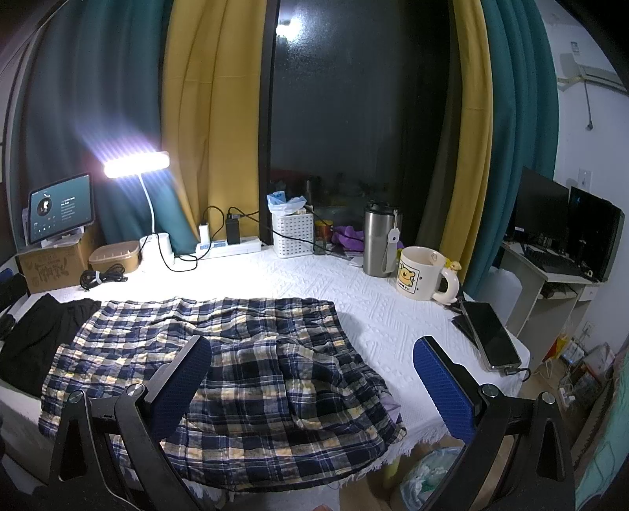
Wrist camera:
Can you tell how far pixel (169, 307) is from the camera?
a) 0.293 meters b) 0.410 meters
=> b
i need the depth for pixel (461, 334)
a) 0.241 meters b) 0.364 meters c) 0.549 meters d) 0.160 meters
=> b
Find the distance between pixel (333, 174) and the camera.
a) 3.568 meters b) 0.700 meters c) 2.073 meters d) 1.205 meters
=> b
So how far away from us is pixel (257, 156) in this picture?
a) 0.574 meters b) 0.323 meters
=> a
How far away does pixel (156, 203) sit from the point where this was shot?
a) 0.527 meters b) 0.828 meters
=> a
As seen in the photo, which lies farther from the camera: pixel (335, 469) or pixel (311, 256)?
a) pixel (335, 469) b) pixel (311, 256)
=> b
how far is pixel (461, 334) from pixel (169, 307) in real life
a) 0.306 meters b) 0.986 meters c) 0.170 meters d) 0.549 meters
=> d
